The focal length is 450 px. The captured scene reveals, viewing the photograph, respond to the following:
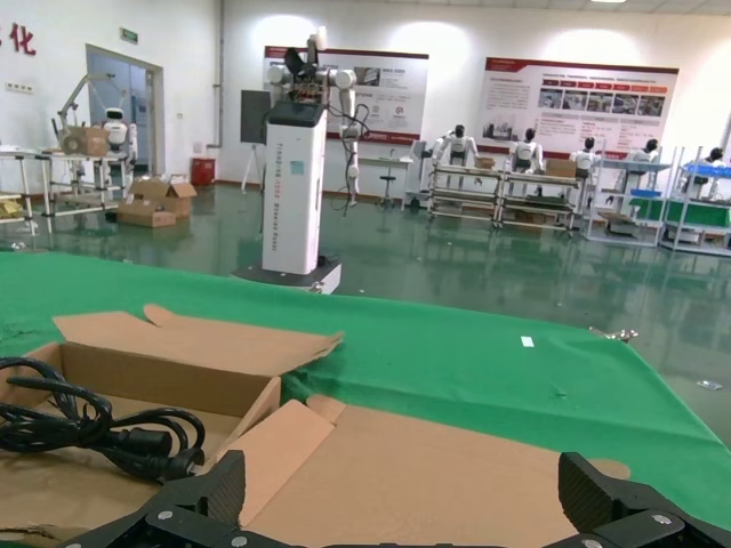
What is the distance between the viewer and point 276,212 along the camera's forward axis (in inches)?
100.91

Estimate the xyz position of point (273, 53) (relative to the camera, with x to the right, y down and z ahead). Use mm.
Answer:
(-1346, -3190, 6339)

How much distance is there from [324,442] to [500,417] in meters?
0.203

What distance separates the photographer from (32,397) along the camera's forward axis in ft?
1.444

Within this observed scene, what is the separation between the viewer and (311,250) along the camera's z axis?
2669 mm

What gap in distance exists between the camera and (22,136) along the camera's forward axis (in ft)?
15.020

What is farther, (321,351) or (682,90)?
(682,90)

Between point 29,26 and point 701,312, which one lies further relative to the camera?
point 29,26

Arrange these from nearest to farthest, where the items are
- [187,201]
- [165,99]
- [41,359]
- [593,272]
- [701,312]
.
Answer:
1. [41,359]
2. [701,312]
3. [593,272]
4. [187,201]
5. [165,99]

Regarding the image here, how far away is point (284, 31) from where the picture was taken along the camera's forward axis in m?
6.245

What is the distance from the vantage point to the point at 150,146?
606.0cm

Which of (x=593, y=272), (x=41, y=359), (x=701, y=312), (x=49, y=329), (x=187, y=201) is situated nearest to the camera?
(x=41, y=359)

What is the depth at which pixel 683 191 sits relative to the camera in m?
5.193

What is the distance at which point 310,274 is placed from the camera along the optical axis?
268.5cm

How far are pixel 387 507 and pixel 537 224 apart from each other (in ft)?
19.644

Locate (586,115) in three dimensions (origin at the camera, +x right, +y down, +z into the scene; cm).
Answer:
(289.3, -213.1, 587.7)

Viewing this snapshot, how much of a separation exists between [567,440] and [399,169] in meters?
6.109

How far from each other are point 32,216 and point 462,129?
5021 millimetres

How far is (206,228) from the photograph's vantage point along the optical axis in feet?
15.277

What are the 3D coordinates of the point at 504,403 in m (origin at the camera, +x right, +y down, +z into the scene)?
(0.159, 0.149, 0.522)

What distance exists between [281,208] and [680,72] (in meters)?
5.776

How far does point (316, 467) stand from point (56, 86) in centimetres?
599.3

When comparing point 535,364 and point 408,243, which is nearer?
point 535,364
